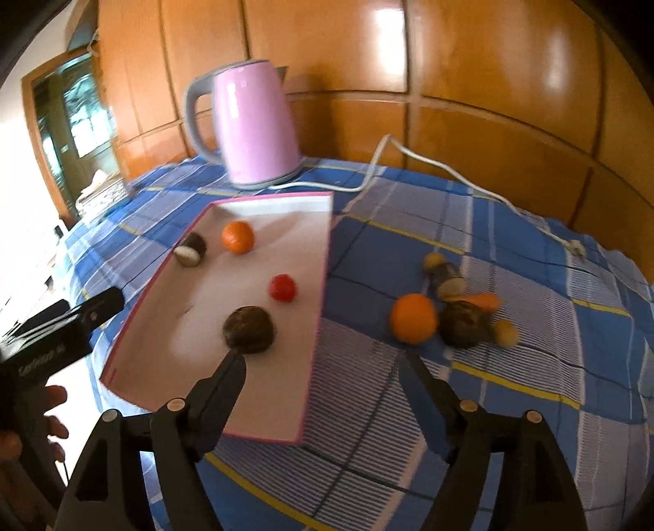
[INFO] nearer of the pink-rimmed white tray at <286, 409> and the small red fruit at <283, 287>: The pink-rimmed white tray
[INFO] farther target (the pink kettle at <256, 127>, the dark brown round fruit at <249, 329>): The pink kettle
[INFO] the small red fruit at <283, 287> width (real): 2.5 centimetres
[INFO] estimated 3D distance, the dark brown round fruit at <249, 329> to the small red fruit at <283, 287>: 5.0 centimetres
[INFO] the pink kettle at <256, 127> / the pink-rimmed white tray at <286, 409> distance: 39.6 centimetres
